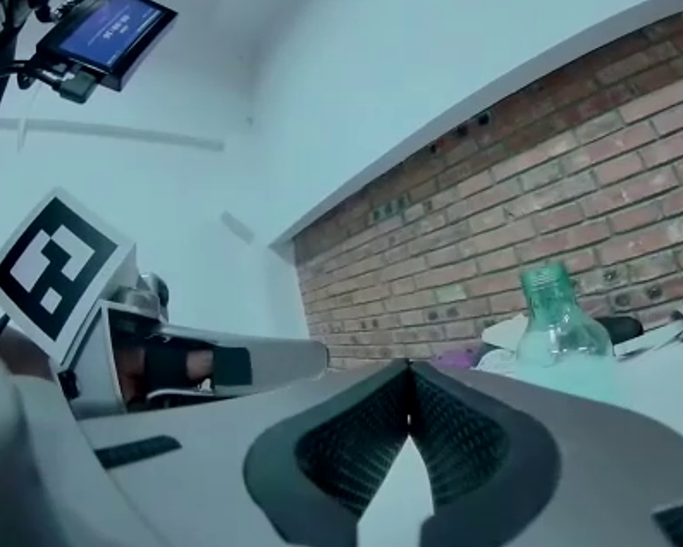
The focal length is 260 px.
> Next: point (554, 50) or point (250, 184), which is closer to the camera?
Point (554, 50).
> How far does the camera sit from point (566, 183)?
Around 43.3 centimeters.
> Please tell me the depth of point (587, 272) as seen from the camera.
Around 42.5 centimeters.
> Camera-to-point (487, 258) range?
Around 63.3 centimeters.
> Who's closer to the camera, point (523, 267) or point (217, 49)?
Point (523, 267).
